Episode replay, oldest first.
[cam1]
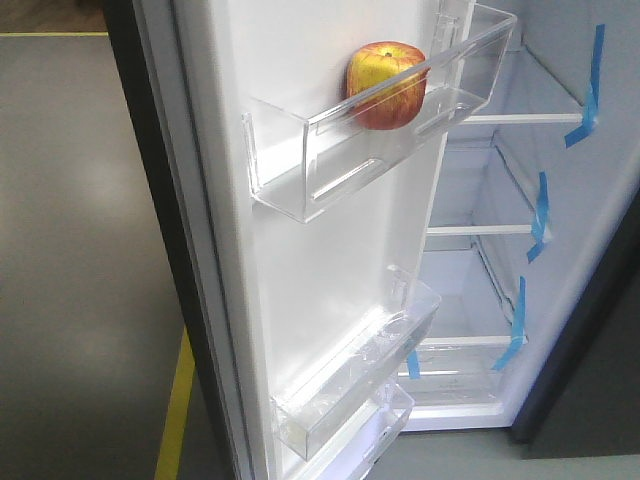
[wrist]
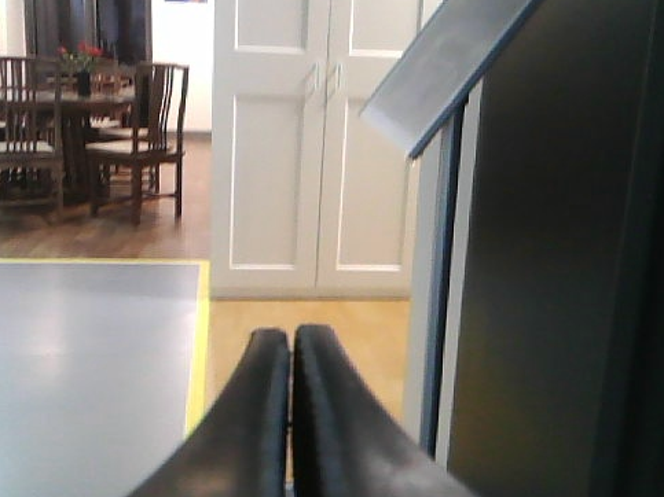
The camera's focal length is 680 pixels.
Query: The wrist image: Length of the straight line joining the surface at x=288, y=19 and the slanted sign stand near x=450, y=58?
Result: 1.81 m
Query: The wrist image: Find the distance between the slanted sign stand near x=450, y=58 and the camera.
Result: 0.76 m
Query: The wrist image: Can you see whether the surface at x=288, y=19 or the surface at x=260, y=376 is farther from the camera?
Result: the surface at x=288, y=19
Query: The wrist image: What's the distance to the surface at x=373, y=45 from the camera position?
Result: 2.52 m
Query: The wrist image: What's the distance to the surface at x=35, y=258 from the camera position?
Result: 3.13 m
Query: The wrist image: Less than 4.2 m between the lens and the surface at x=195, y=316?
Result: yes
